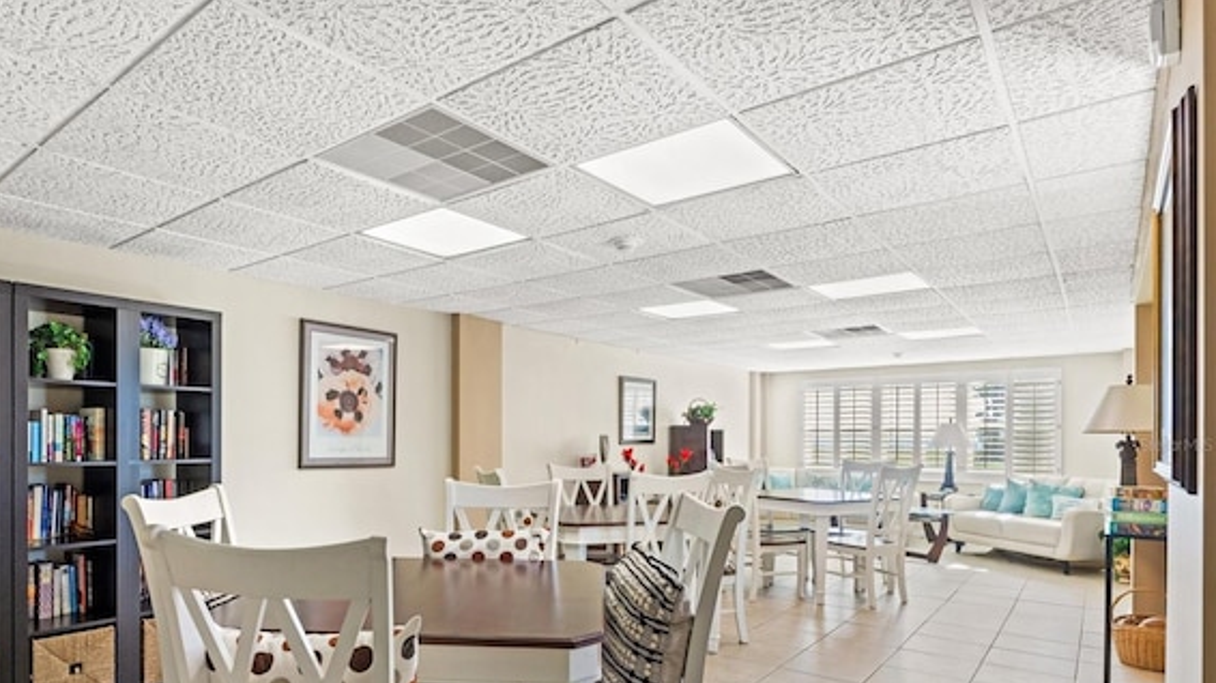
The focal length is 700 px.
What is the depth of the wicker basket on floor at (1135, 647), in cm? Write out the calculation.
Endpoints: (1139, 614), (1139, 670)
Physical size ≈ 28.7 cm
Size in the image = 670 - 614 = 56 px
Distance = focal length × physical size / size in the image = 700 × 28.7 / 56 = 358.8 cm
